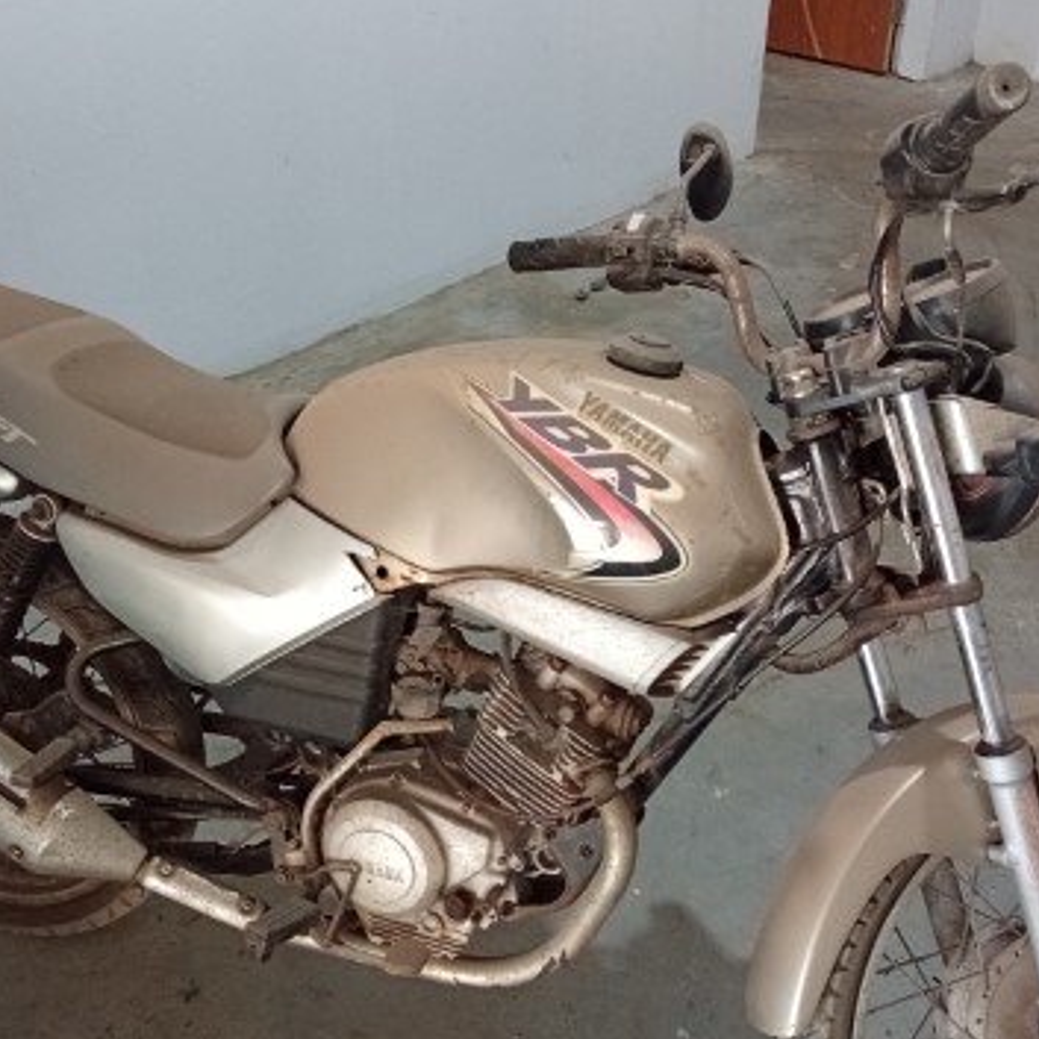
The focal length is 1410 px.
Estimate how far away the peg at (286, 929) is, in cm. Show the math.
Edges: (248, 951), (315, 902)
Real size ~ 8.8 cm
Size in pixels = sqrt((315 - 248)**2 + (951 - 902)**2) = 83 px
Depth = focal length * real size / size in pixels = 1410 * 8.8 / 83 = 149.5 cm
